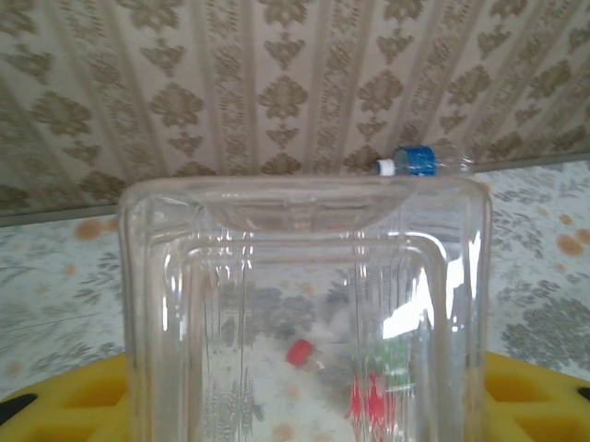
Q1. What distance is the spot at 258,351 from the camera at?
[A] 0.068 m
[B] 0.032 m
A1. [A] 0.068 m

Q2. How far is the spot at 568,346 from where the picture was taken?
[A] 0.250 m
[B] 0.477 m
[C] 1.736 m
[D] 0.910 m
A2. [B] 0.477 m

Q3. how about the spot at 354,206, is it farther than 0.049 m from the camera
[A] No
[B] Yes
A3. [B] Yes

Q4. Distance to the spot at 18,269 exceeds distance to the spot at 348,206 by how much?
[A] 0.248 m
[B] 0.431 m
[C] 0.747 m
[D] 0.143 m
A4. [B] 0.431 m

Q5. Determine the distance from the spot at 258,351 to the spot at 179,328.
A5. 0.015 m.

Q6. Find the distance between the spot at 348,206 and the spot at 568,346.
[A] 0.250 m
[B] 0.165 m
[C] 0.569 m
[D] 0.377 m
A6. [C] 0.569 m

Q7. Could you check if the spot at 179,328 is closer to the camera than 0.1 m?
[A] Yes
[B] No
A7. [A] Yes

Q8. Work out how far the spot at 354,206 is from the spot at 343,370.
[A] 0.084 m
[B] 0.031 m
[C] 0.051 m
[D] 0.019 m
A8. [B] 0.031 m

